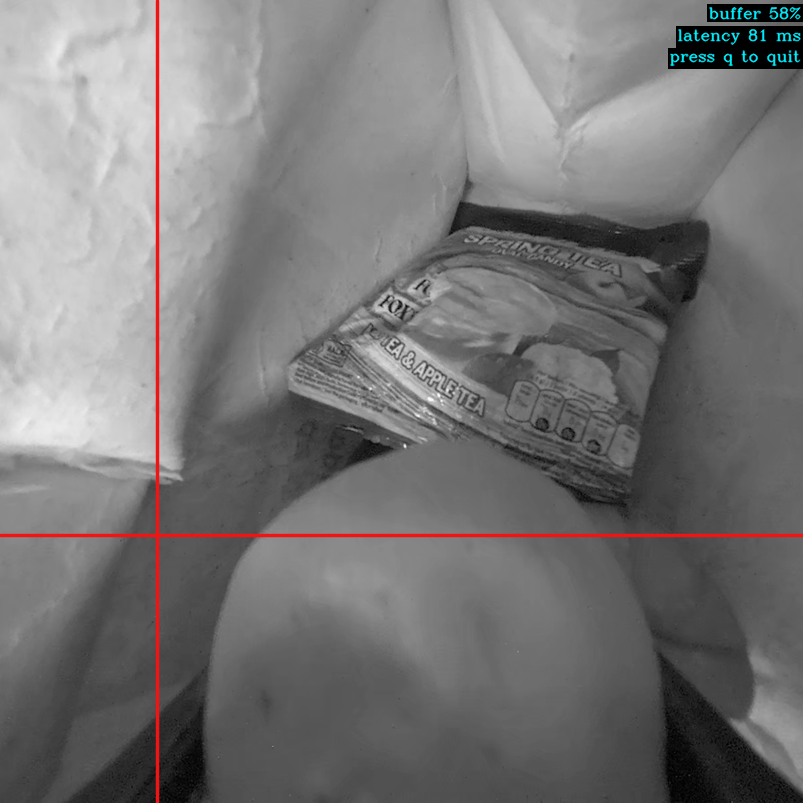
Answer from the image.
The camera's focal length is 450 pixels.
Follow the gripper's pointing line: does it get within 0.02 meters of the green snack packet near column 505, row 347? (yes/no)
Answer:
No
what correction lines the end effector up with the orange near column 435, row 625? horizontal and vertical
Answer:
Right 0.001 meters, then up 0.035 meters
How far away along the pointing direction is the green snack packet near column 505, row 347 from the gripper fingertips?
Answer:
0.082 meters
